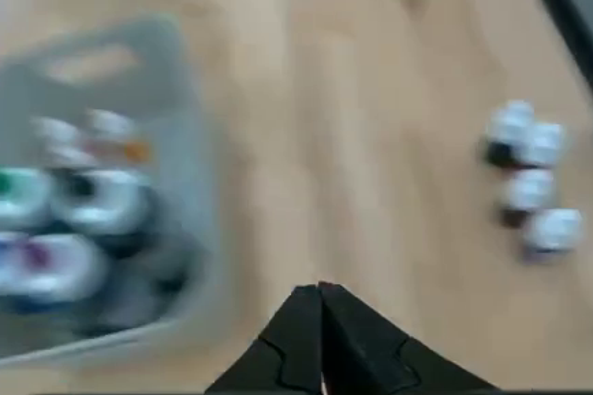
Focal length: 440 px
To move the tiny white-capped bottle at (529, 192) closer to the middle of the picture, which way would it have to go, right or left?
left
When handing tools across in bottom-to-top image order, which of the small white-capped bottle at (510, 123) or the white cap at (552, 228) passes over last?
the small white-capped bottle
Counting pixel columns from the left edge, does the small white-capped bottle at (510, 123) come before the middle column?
no
